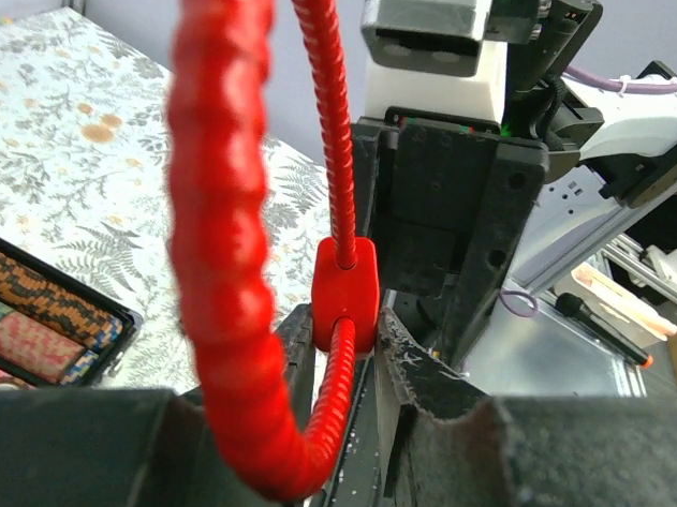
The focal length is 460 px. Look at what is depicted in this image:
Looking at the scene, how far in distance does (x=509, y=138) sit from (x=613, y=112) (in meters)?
0.224

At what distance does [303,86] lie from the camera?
834mm

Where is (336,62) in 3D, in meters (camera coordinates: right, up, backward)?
(0.000, 0.033, -0.081)

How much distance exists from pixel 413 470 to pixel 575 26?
0.228 metres

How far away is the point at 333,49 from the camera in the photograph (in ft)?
0.259

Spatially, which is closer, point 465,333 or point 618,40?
point 465,333

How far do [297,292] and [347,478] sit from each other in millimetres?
252

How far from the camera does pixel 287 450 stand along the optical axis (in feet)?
0.173

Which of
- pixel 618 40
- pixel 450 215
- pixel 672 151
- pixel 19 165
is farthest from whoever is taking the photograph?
pixel 618 40

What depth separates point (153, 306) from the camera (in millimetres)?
534

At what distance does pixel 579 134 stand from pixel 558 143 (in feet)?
0.099

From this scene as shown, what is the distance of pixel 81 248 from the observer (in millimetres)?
538

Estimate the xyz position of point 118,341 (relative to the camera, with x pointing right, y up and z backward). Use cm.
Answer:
(-21.2, -8.5, -44.8)

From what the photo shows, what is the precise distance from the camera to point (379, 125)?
7.79 inches

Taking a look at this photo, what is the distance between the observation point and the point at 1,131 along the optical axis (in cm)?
59.1

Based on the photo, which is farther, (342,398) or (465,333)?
(465,333)

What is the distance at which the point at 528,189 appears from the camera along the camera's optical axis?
0.179 m

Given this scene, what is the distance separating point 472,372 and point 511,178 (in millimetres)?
591

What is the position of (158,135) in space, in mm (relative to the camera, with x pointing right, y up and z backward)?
(-280, 183, -724)

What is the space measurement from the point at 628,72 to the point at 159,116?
732 mm

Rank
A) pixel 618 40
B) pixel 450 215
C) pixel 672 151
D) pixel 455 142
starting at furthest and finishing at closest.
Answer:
pixel 618 40, pixel 672 151, pixel 450 215, pixel 455 142

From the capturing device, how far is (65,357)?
16.20 inches

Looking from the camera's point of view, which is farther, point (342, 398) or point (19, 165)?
point (19, 165)
